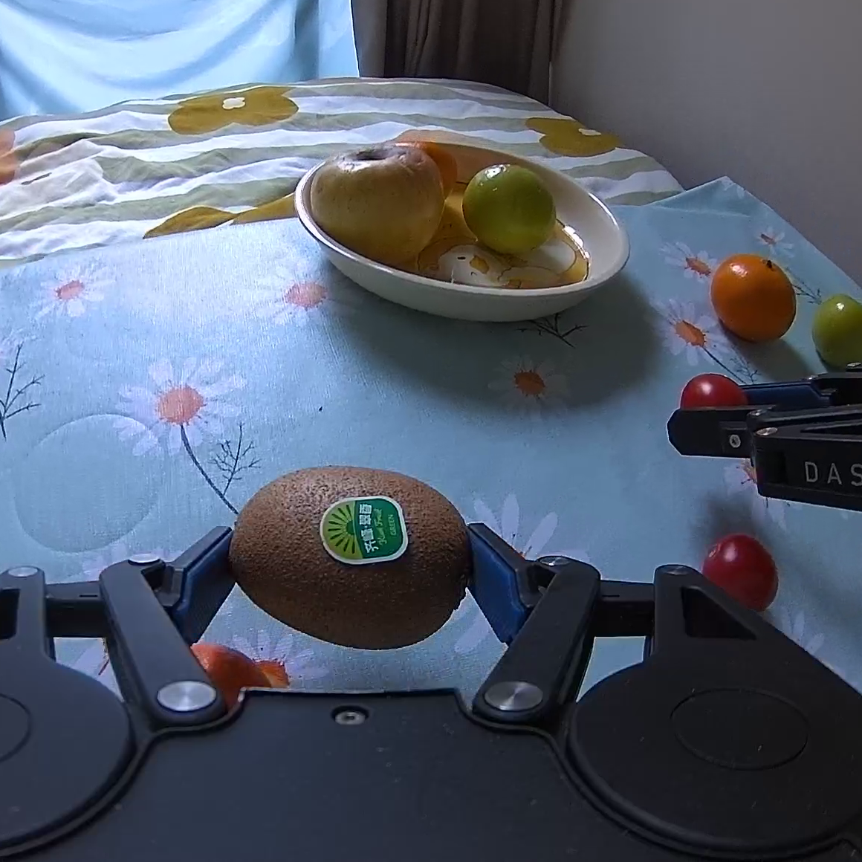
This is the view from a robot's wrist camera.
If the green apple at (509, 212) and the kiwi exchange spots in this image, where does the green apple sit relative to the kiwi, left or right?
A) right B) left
B) left
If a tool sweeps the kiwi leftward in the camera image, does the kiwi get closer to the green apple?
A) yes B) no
B) no
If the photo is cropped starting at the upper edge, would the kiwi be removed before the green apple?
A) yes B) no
B) no
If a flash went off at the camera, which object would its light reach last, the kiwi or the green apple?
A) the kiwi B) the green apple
B) the green apple
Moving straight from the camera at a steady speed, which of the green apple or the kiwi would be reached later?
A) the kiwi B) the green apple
B) the green apple
